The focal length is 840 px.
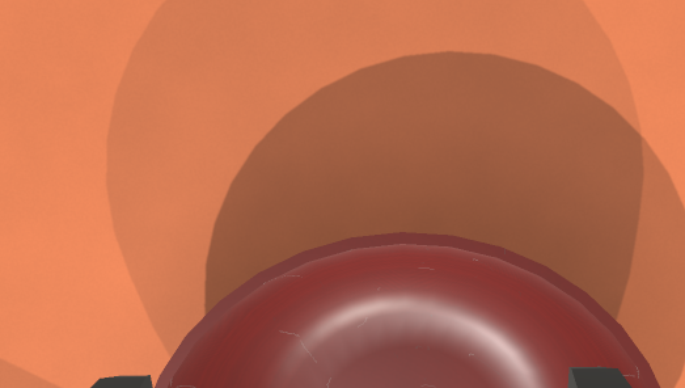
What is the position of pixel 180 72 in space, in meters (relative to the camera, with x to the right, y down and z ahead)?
(-0.045, -0.034, 0.241)

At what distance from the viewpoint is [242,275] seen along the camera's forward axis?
25.2cm

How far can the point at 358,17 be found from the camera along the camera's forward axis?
0.765ft

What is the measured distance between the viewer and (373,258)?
0.739 feet

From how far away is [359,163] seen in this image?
0.242 metres

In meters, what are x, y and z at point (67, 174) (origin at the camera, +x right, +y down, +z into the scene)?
(-0.078, -0.006, 0.250)

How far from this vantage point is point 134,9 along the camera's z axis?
23.8 cm

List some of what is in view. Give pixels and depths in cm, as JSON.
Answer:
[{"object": "bowl", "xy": [392, 361], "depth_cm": 24.9}]

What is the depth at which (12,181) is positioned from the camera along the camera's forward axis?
9.89 inches

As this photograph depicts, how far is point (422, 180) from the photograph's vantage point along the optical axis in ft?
0.792

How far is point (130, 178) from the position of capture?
0.248 m
